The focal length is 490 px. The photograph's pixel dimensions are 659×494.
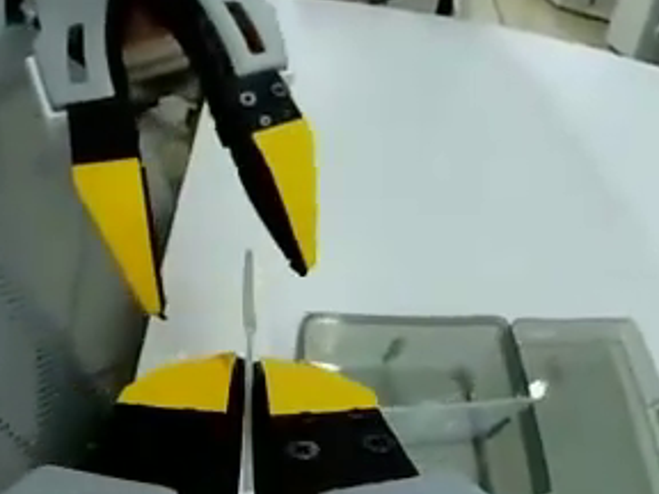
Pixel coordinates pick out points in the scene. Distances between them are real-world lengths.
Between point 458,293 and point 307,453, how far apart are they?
26.9 centimetres

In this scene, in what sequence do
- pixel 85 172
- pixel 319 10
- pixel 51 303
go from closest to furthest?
pixel 85 172 → pixel 51 303 → pixel 319 10

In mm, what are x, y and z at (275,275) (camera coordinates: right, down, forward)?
(-34, 19, 313)

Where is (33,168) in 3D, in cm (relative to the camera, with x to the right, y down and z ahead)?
(-16.3, -3.8, 22.9)

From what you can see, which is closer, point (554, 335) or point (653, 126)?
point (554, 335)

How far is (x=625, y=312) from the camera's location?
338 mm

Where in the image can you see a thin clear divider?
[248, 298]

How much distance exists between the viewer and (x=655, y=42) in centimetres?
287.3

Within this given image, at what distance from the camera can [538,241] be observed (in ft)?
1.245

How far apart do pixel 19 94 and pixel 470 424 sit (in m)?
0.294

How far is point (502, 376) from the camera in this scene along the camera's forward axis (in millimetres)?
254

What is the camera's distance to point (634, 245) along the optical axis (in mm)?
397

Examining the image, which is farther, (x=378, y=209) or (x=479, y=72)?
(x=479, y=72)

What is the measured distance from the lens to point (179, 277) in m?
0.296

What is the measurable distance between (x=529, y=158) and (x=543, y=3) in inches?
173.23

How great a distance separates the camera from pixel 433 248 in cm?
35.5

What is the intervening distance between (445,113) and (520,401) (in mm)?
363

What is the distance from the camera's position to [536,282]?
0.348m
